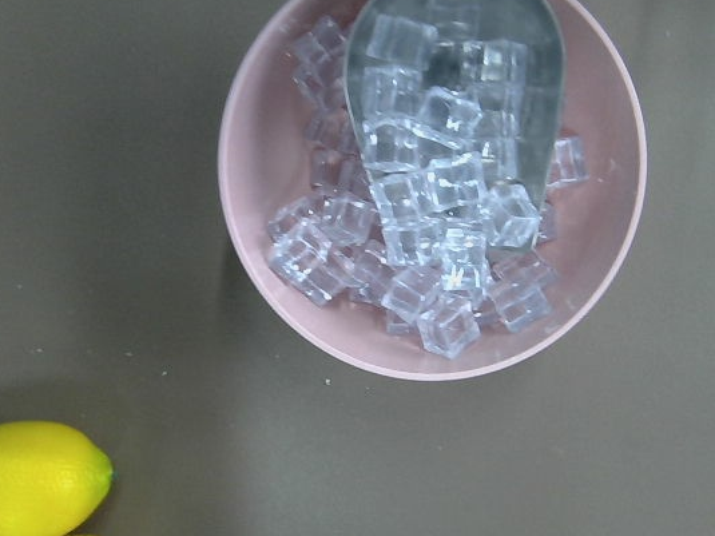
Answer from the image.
> Where along the depth axis is the spot at 394,403, counting from the camera? Answer in a sentence.
Judging by eye, the spot at 394,403 is 0.391 meters from the camera.
> How far from the spot at 519,174 is the spot at 274,123? Answer in a sentence.
The estimated distance from the spot at 519,174 to the spot at 274,123 is 0.129 meters.
> am i right that the spot at 245,259 is further from camera than the spot at 274,123
Reply YES or NO.
NO
> What's the depth of the spot at 100,531 in this frame? Answer in a sentence.
From where the picture was taken, the spot at 100,531 is about 0.384 meters away.
> How far away does the spot at 519,174 sit from the point where this was shot? Answer in a sentence.
In this image, the depth of the spot at 519,174 is roughly 0.300 meters.
> How far does the camera sit from the spot at 596,189? Tell me briefly.
The spot at 596,189 is at a depth of 0.323 meters.
